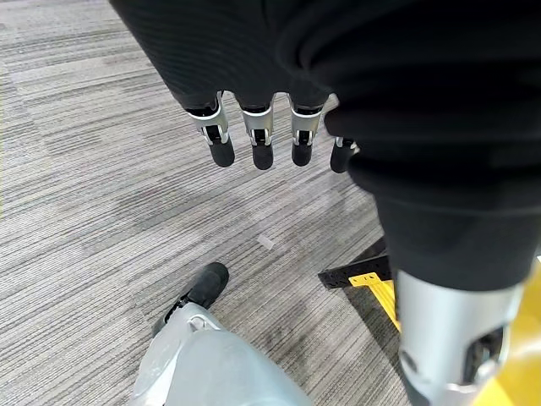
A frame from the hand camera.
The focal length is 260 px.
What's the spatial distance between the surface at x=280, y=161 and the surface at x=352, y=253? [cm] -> ~32.8 centimetres.
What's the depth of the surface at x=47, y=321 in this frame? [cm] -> ~46.9 centimetres.
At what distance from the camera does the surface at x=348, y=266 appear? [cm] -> ~54.7 centimetres.
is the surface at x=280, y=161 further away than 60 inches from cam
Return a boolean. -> False
